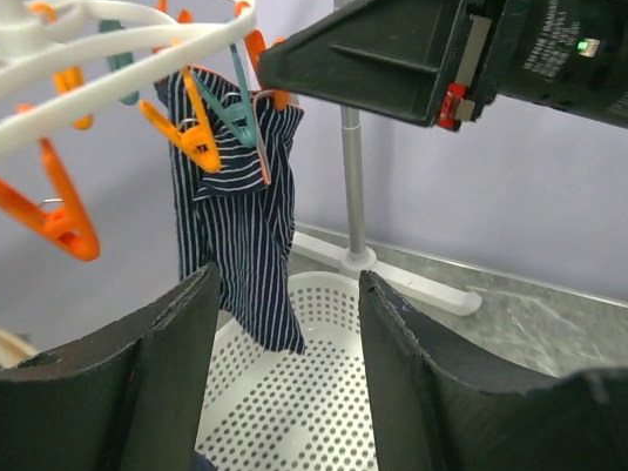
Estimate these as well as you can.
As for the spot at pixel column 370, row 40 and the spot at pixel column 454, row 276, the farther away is the spot at pixel column 454, row 276.
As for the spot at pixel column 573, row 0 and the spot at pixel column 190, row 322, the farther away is the spot at pixel column 573, row 0.
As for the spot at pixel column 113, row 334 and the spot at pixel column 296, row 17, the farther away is the spot at pixel column 296, row 17.
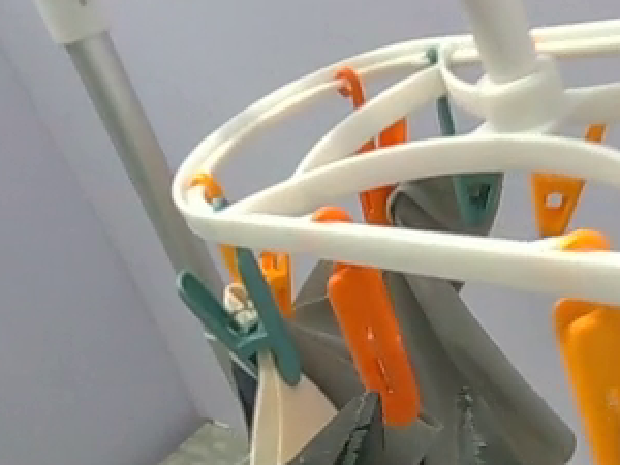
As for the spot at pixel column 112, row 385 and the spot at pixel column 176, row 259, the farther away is the spot at pixel column 112, row 385.
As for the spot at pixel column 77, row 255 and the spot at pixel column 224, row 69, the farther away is the spot at pixel column 77, row 255.
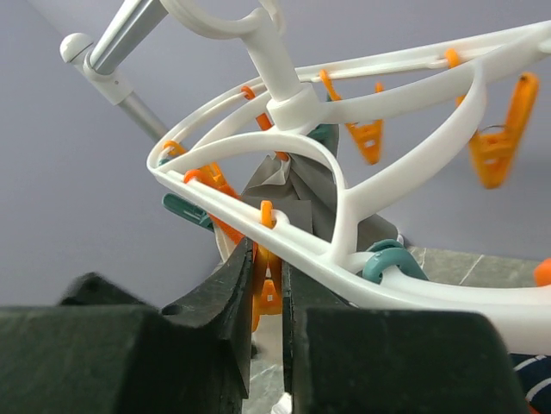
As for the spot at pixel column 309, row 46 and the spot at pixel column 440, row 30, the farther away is the spot at pixel column 309, row 46.
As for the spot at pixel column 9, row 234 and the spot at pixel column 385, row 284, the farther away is the spot at pixel column 9, row 234.
